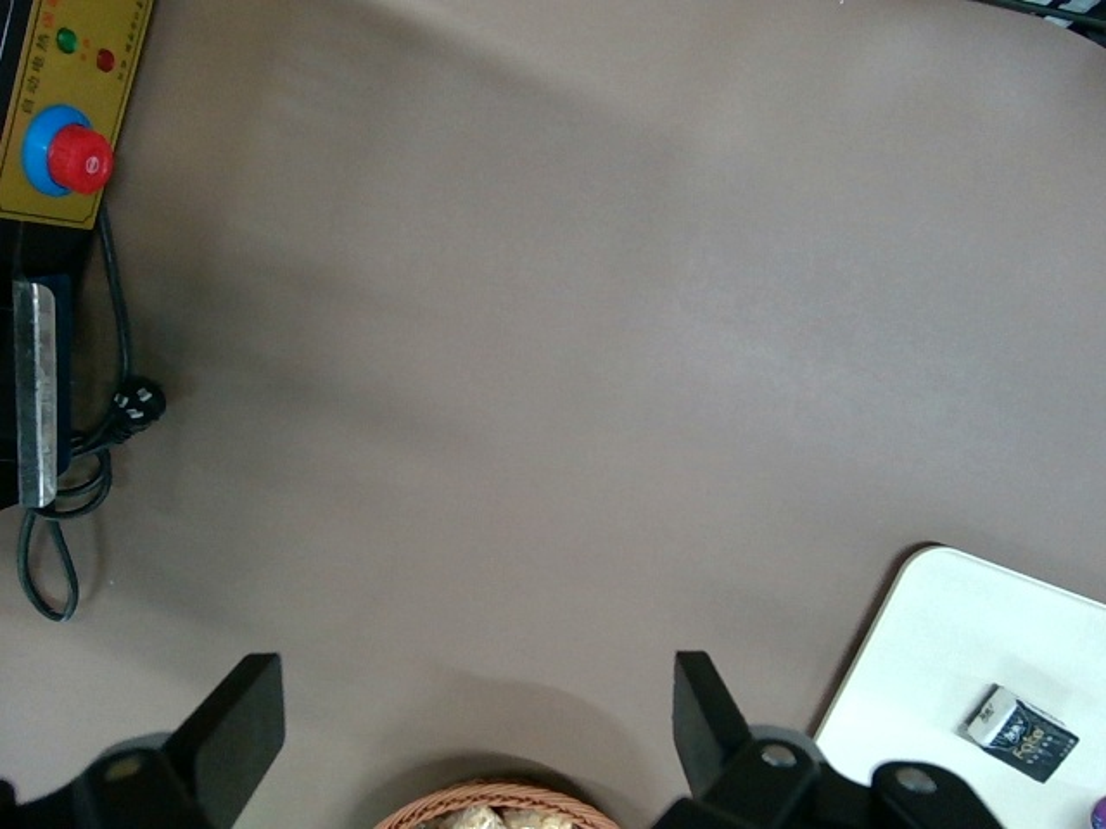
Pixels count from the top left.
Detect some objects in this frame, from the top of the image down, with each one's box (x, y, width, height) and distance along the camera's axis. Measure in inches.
black power cable: [17, 207, 149, 415]; 20.1 in
white tray: [816, 547, 290, 282]; 21.0 in
wicker basket: [375, 781, 244, 48]; 21.2 in

